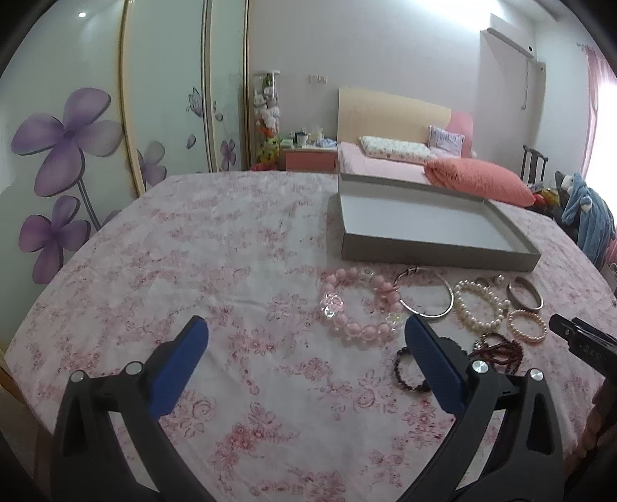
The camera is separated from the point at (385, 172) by 59.2 inches.
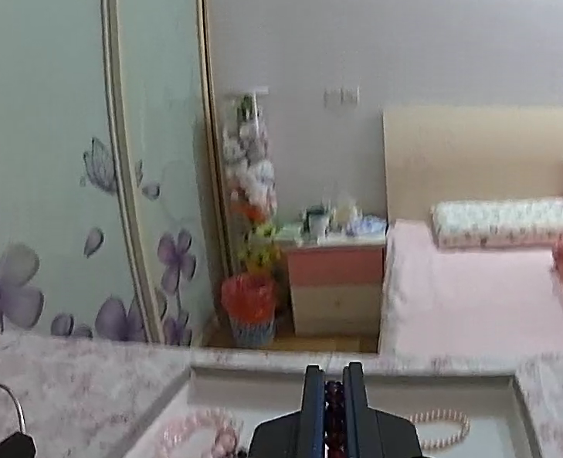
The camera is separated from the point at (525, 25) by 78.9 inches.
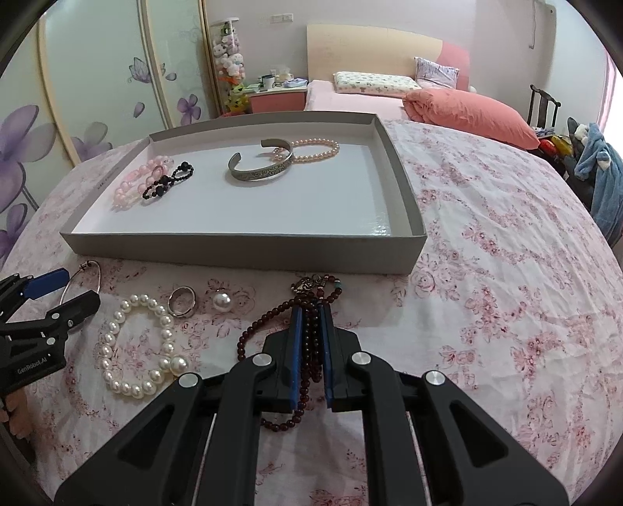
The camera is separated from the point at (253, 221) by 7.1 inches.
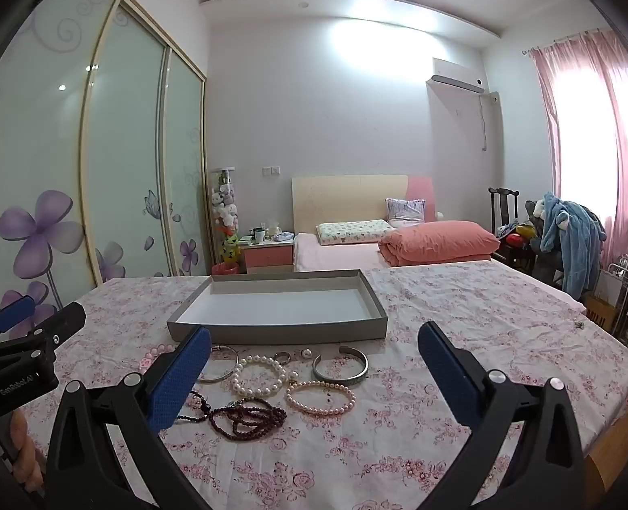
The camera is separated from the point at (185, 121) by 69.2 inches.
